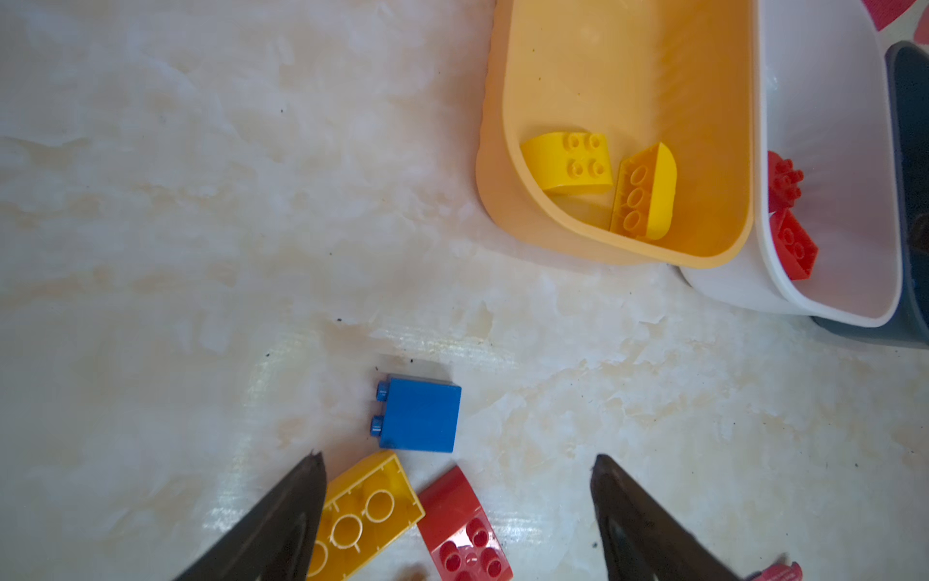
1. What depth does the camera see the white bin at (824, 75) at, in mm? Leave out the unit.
284
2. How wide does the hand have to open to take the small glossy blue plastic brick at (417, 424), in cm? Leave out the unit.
3.8
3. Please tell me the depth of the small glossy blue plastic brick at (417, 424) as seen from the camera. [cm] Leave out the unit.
16.6
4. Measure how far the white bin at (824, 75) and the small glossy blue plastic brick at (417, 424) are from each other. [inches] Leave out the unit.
17.0
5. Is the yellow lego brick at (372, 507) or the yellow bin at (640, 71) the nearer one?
yellow lego brick
